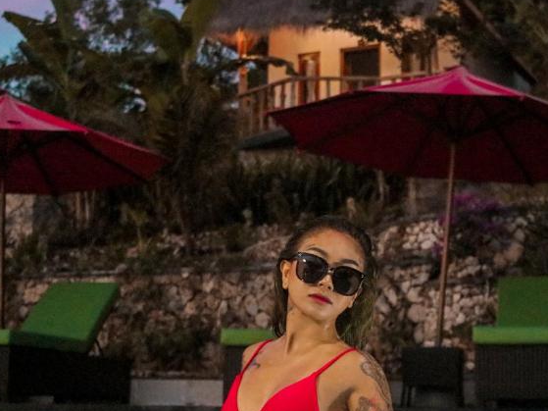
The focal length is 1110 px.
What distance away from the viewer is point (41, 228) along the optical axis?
17.9 m

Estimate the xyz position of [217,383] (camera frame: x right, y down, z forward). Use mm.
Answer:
(-632, 1973, 12387)

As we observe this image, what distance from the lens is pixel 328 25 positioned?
22.5 meters

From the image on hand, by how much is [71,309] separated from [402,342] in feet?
12.3

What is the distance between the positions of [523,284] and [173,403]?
4.38 m

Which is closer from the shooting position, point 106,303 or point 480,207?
point 106,303

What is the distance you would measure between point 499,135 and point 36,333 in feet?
15.5

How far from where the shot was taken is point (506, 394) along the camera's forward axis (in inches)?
354

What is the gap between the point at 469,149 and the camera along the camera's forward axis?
1103cm

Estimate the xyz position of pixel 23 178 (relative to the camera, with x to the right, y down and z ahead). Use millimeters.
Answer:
(-2748, -301, 12220)

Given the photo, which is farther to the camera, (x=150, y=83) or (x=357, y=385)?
(x=150, y=83)

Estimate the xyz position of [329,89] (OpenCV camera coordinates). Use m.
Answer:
(1.19, -2.47, 23.68)

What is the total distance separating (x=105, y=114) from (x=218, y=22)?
319 inches

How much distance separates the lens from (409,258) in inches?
508

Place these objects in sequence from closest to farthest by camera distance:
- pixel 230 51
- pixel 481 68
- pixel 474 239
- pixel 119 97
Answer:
1. pixel 474 239
2. pixel 119 97
3. pixel 481 68
4. pixel 230 51

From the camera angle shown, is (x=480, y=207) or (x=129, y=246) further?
(x=129, y=246)

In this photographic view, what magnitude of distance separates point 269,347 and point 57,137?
8.19 m

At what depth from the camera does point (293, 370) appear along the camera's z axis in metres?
3.33

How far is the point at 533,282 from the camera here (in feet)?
33.1

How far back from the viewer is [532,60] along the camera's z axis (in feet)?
82.9

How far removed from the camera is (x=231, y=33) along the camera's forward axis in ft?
82.0

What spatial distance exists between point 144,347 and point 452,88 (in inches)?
247

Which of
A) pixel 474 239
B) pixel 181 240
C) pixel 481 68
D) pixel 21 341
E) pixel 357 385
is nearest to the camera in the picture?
pixel 357 385
